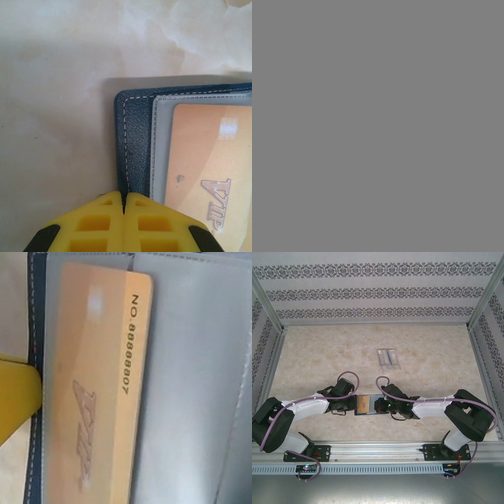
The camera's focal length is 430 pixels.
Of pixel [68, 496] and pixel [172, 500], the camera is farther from pixel [68, 496].
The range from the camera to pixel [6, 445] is 7.7 inches.
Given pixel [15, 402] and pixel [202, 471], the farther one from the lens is pixel [15, 402].
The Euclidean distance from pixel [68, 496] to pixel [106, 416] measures 1.5 inches.
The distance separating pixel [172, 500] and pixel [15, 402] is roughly 2.7 inches.
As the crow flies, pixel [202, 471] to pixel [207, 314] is 1.5 inches.
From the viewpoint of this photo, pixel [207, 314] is 4.0 inches away.
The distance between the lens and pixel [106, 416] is 5.0 inches.
